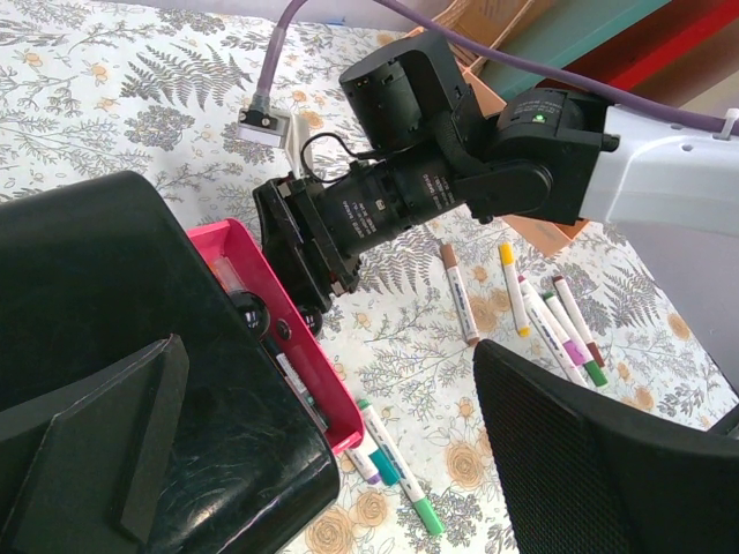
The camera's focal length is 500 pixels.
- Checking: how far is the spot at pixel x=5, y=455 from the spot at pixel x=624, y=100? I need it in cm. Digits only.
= 35.2
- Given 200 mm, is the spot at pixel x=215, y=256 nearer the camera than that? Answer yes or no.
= No.
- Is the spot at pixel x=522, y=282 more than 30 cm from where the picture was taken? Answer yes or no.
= Yes.
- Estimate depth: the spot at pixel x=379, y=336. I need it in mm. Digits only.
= 483
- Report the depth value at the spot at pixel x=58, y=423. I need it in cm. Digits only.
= 7.8
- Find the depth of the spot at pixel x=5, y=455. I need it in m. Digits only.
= 0.064
